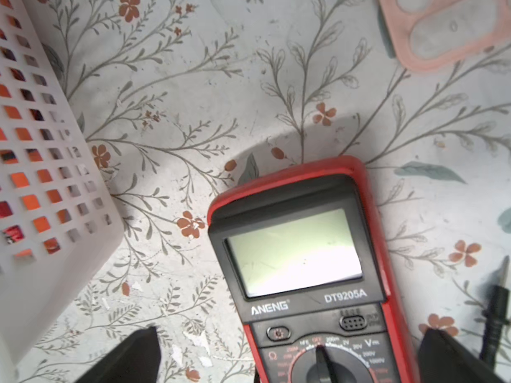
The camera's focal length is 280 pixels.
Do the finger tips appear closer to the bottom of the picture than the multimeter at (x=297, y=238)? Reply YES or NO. YES
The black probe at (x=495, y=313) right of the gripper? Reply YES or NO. YES
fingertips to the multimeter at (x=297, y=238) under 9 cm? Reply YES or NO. YES
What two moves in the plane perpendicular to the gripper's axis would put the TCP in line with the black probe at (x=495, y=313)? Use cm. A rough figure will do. right: 11 cm / down: 4 cm
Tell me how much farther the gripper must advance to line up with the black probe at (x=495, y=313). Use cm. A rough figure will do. 4 cm
